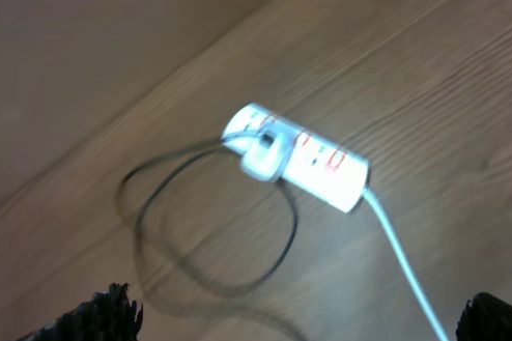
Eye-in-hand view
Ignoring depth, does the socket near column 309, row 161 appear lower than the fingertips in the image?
No
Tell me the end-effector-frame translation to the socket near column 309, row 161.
0.1 cm right, then 8.0 cm down, then 33.4 cm forward
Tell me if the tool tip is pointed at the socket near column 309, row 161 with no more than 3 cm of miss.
No
